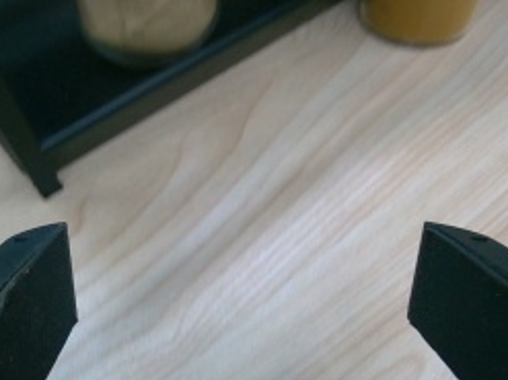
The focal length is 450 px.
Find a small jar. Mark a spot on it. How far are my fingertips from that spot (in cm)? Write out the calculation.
Where the fingertips would meet: pixel (247, 254), depth ≈ 11.2 cm
Small jar: pixel (412, 21), depth ≈ 21.2 cm
Ahead = object depth - fingertip depth = 21.2 - 11.2 = 10.0 cm
Right of the fingertips ≈ 8.8 cm
Down from the fingertips ≈ -11.0 cm
Total distance = √(ahead² + right² + down²) = √(10.0² + 8.8² + (-11.0)²) = 17.3 cm
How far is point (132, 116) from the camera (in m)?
0.204
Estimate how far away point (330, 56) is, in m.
0.231
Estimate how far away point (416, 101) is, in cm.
20.7
